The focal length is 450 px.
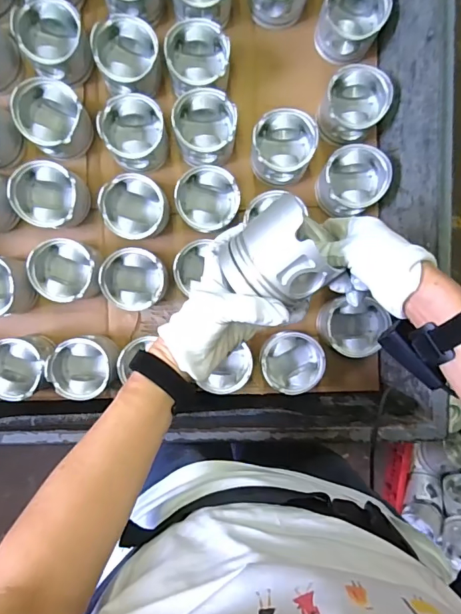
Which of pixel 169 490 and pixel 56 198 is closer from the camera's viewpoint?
pixel 169 490

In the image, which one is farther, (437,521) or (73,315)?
(437,521)

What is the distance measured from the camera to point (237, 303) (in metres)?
0.409

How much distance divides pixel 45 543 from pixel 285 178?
1.862 feet

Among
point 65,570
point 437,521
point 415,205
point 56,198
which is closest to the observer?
point 65,570

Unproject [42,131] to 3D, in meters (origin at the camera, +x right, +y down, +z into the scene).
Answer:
(-0.270, -0.252, 0.655)

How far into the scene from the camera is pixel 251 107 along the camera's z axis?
0.752 m

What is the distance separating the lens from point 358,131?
69.3 cm

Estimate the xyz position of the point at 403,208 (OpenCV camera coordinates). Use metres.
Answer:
(0.254, -0.145, 0.672)

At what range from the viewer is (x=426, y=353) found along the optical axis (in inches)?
15.50

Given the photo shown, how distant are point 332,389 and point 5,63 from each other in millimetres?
713

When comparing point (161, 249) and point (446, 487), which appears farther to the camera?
point (446, 487)

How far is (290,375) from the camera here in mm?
703

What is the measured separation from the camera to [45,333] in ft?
2.436

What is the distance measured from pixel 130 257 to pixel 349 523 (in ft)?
1.544

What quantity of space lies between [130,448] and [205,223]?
0.391 metres

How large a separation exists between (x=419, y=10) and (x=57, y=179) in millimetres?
544

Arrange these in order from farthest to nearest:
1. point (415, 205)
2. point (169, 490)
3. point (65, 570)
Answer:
point (415, 205), point (169, 490), point (65, 570)

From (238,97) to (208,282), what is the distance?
446 mm

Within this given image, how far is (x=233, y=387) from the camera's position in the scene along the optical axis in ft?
2.209

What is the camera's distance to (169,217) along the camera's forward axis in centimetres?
74.4

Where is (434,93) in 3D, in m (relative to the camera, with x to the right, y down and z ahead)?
(0.257, -0.269, 0.579)

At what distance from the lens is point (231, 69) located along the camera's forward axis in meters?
0.750
